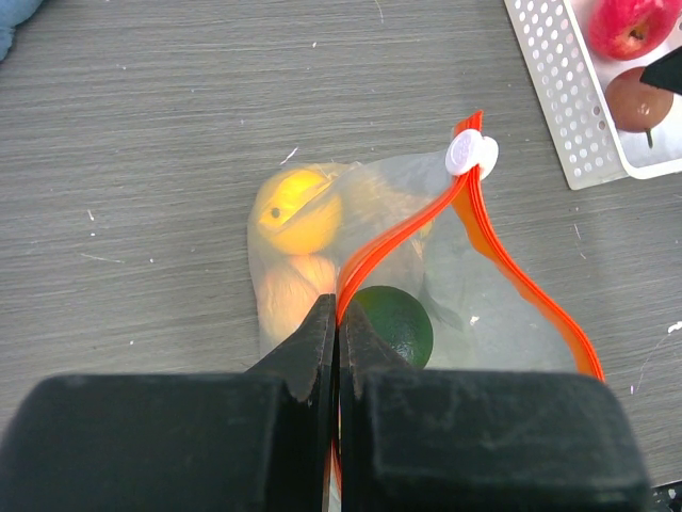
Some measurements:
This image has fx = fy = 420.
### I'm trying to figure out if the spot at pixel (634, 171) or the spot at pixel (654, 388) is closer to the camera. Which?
spot at pixel (634, 171)

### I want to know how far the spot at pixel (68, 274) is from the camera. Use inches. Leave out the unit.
14.1

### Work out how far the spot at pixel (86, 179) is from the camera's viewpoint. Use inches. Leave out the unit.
14.7

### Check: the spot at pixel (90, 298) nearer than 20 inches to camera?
Yes.

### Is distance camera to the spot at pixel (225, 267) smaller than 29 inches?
Yes.

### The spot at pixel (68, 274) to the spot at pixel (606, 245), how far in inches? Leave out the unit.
20.9

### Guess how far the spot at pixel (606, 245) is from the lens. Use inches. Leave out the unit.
17.5

